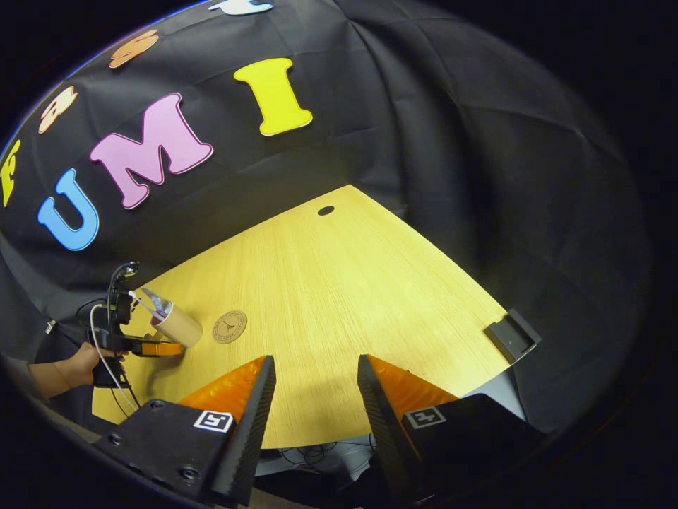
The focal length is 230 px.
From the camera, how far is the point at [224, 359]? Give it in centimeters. 32.3 cm
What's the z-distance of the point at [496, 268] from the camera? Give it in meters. 0.537 m
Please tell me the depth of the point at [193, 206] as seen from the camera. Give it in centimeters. 61.4 cm
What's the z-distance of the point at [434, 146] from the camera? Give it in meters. 0.516 m
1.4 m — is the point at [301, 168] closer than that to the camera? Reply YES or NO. YES
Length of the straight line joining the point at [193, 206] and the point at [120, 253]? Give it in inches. 16.2 in
